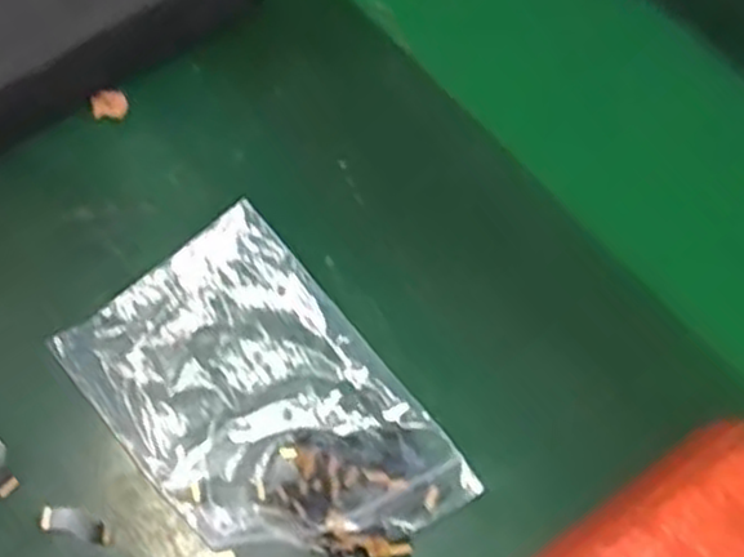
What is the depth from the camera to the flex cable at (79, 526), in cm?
32.8
